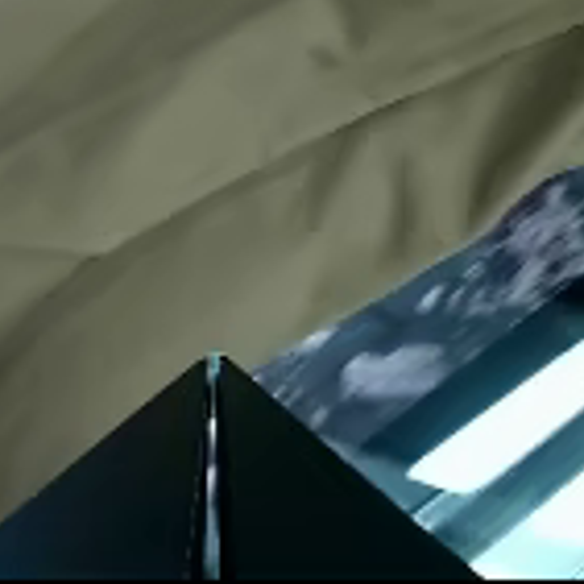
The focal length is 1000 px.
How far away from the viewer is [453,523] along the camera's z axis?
1.337 feet

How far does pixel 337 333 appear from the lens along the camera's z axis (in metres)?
0.37

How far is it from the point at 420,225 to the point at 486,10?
0.257ft

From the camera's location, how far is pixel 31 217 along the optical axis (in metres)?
0.31

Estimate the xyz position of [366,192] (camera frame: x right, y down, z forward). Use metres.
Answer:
(0.026, -0.035, 0.352)

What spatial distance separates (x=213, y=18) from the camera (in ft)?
1.03

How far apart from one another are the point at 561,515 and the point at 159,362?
7.46 inches

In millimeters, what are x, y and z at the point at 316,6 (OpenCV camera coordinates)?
(8, -94, 325)

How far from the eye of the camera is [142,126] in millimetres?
312

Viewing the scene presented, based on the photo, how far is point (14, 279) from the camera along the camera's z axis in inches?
12.34

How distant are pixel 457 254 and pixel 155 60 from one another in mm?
135

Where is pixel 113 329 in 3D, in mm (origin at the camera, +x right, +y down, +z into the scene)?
(-60, 13, 333)

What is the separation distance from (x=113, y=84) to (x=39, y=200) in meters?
0.04

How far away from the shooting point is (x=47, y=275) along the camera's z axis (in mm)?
317

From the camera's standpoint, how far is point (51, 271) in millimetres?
318

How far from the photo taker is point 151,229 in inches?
12.85

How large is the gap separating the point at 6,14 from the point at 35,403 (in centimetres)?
12.8

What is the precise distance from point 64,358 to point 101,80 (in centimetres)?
9.3
